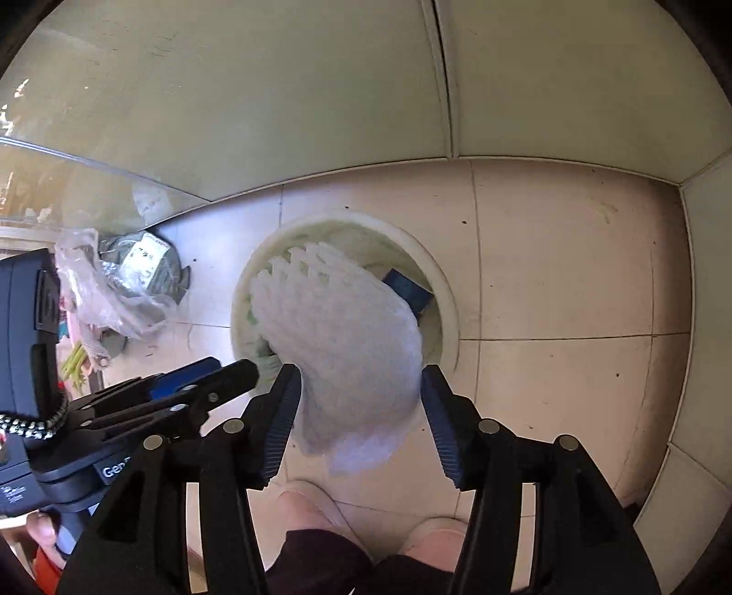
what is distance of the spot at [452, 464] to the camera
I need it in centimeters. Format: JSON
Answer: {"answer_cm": 6.9}
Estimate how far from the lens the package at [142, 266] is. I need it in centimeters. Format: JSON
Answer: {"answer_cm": 39.0}
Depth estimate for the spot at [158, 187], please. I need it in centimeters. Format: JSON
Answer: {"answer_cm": 27.4}
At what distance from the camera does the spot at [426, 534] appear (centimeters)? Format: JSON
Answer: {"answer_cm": 31.0}
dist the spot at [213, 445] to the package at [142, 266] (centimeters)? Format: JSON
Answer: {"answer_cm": 48.6}
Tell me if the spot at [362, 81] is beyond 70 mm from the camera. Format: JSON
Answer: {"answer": true}
